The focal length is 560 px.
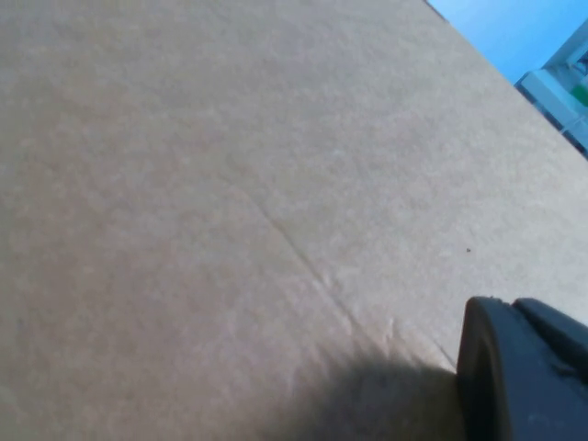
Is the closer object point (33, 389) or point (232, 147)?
point (33, 389)

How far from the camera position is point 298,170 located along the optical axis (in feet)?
0.469

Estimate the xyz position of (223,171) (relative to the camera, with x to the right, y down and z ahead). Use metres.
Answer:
(-0.017, -0.013, 0.132)

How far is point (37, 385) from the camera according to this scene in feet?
0.289

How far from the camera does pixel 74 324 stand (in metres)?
0.096

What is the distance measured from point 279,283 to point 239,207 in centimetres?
2.1

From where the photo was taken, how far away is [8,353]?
89mm

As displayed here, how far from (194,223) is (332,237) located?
0.034 m

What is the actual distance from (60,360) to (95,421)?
12 mm

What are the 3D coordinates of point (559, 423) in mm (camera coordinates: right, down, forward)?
(35, 26, 74)

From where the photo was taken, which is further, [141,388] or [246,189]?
[246,189]

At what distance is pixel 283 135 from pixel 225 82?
0.022 meters

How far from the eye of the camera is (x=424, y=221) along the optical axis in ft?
0.494

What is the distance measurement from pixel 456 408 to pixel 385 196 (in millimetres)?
58

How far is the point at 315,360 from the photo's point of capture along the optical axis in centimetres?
11.1

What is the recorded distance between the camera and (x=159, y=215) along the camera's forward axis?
117 mm

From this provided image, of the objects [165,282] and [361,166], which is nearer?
[165,282]

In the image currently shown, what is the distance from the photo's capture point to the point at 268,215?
129 mm

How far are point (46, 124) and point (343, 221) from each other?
0.230ft

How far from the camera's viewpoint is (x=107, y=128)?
0.126m

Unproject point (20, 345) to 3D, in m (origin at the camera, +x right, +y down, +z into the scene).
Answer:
(-0.044, 0.019, 0.091)
